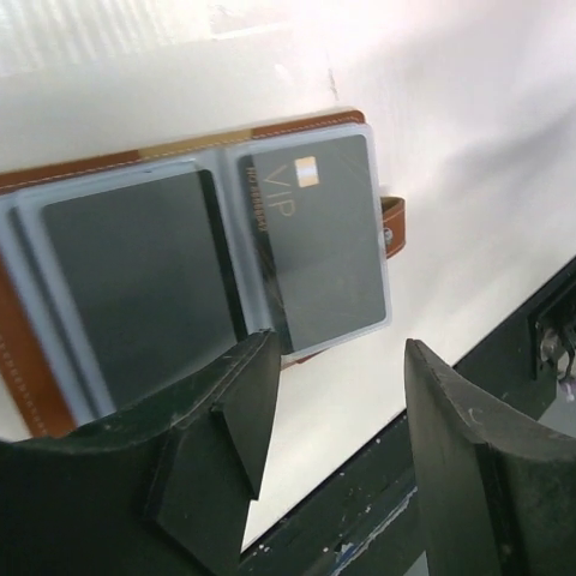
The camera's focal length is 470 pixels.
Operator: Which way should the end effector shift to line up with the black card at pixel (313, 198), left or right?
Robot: My answer: left.
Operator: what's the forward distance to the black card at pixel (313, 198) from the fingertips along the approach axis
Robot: 0.073 metres in the pointing direction.
